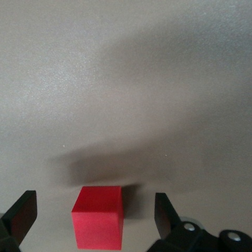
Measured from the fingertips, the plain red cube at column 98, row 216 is 1.3cm away.
